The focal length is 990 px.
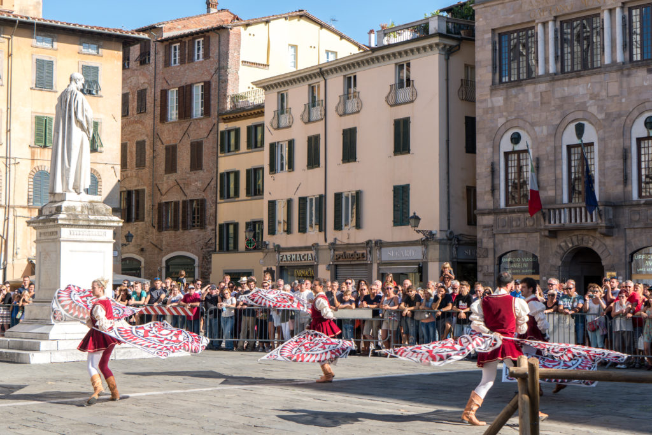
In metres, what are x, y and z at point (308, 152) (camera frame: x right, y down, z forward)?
(-0.83, -3.09, 47.28)

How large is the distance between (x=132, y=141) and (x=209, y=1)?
10.3 metres

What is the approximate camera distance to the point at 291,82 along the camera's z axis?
48.6 metres

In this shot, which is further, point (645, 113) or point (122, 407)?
point (645, 113)

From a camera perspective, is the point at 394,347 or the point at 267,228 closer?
the point at 394,347

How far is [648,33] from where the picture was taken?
33.7 metres

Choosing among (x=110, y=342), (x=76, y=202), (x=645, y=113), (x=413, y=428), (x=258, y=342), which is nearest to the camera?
(x=413, y=428)

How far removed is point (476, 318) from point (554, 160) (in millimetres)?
24268

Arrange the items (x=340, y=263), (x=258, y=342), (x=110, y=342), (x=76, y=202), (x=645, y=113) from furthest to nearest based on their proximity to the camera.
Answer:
(x=340, y=263) > (x=645, y=113) > (x=258, y=342) > (x=76, y=202) > (x=110, y=342)

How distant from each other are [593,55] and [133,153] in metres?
31.0

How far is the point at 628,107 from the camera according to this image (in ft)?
111

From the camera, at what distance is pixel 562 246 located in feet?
116

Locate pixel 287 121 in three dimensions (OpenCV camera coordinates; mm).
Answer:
(-1897, -4702, 48938)

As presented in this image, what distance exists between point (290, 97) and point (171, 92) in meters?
10.3

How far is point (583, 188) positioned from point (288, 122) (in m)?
17.9

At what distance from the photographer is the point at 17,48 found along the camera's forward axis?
46.8 metres

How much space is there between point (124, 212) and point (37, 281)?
3830 centimetres

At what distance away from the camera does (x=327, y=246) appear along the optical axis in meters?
45.9

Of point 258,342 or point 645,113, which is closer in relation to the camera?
point 258,342

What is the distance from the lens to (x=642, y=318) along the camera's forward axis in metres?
19.9

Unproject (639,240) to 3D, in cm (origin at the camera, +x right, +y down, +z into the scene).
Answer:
(1052, 77, 3334)

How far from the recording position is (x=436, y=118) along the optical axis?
133ft

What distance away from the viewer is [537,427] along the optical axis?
745 centimetres
